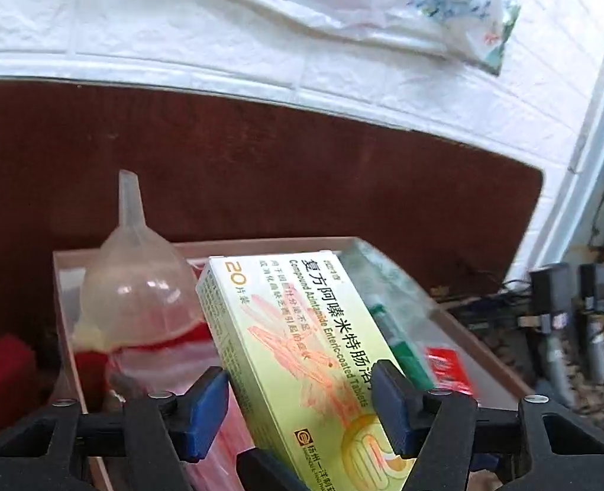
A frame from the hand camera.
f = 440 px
* **point <262, 145> z distance from camera (cm):** 36.1
* **point <524, 37> z distance from camera (cm):** 52.1
* **point <556, 302> z distance from camera (cm):** 45.4
* **point <461, 35> z distance from camera (cm):** 39.1
* **point <41, 201> z distance from camera (cm):** 28.0
* **point <377, 235> z distance from camera (cm):** 48.9
* **point <161, 266> z-depth (cm):** 26.6
* **measured distance point <461, 35> to point <41, 201> (cm):** 40.7
